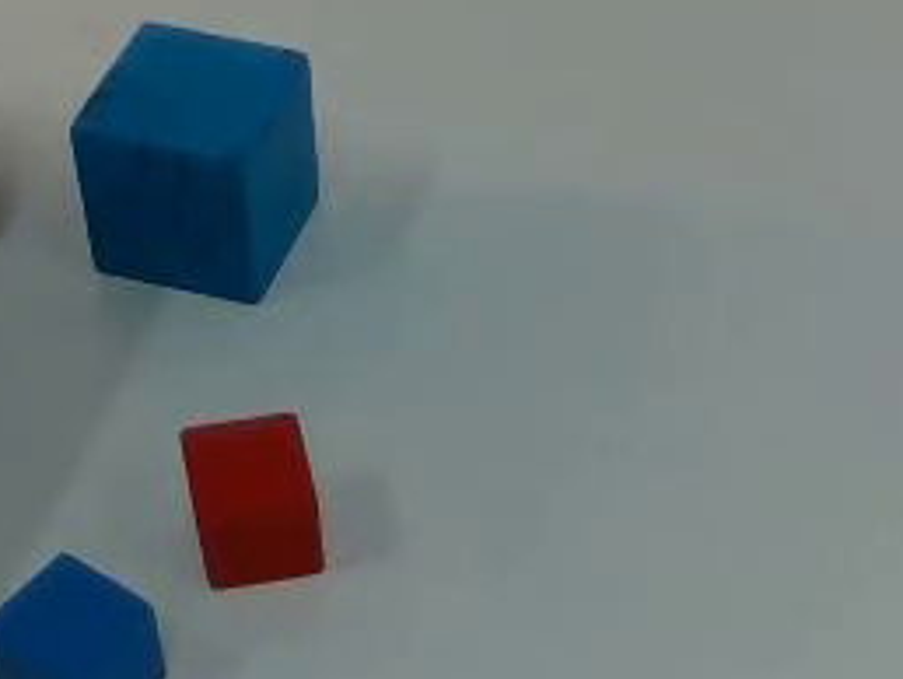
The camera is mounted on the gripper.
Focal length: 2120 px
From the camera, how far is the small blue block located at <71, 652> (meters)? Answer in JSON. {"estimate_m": 0.477}
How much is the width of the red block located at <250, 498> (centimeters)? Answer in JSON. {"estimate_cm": 2.9}
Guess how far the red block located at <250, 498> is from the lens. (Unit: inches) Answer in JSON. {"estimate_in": 19.9}
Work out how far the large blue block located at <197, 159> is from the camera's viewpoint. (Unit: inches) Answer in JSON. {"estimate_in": 22.0}
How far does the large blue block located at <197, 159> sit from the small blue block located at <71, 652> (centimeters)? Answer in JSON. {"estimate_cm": 15.4}
